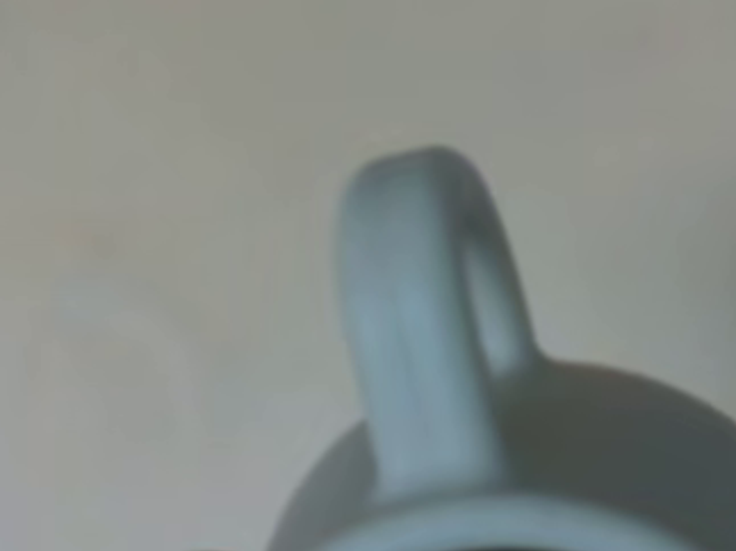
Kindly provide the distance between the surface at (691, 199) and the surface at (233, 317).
approximately 10 cm
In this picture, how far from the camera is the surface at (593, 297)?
approximately 31 cm
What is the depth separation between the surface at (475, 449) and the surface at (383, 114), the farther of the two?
approximately 21 cm
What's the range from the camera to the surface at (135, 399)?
approximately 32 cm
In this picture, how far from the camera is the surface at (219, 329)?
approximately 31 cm
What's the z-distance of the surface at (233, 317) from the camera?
approximately 31 cm
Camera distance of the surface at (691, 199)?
approximately 30 cm
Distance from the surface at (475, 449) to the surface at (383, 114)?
approximately 22 cm
